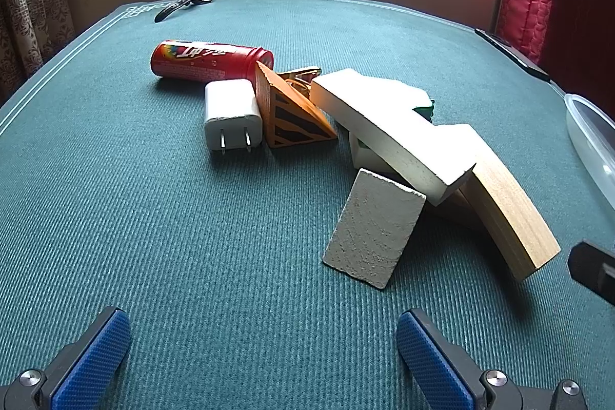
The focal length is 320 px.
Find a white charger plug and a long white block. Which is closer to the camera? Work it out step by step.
White charger plug: pixel (232, 117), depth ≈ 15.3 cm
Long white block: pixel (390, 129), depth ≈ 12.9 cm
Compare the depths: 12.9 < 15.3
Closer: long white block
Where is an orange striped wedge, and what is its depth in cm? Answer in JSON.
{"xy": [293, 111], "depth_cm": 15.3}
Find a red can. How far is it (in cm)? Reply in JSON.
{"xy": [211, 62], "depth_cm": 19.5}
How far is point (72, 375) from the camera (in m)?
0.07
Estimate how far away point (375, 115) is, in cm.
13.6
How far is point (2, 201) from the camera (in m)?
0.15
